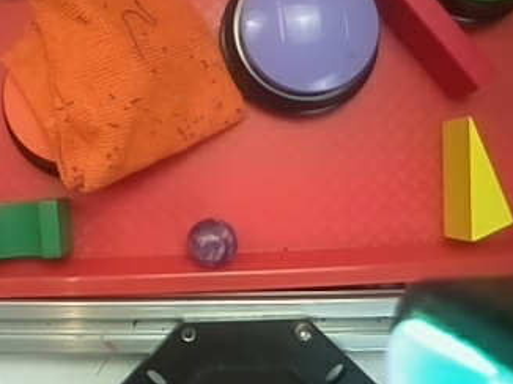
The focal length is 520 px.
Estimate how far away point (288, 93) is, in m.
0.26
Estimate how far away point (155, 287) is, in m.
0.28
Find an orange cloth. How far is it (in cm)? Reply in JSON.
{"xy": [123, 71], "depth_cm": 24.0}
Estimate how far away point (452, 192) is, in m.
0.28
